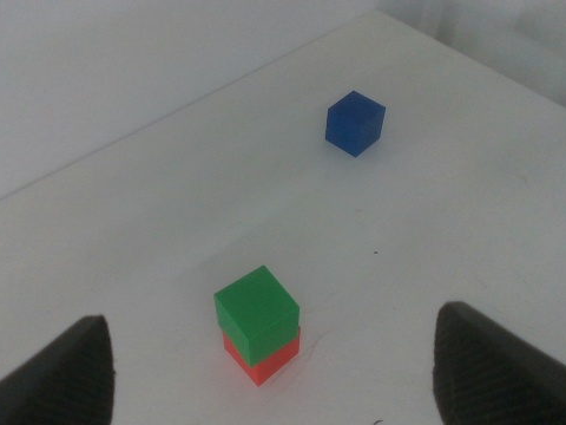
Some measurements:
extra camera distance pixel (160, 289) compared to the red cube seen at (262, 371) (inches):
3.6
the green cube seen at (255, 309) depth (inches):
16.5
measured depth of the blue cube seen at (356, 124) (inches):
25.0
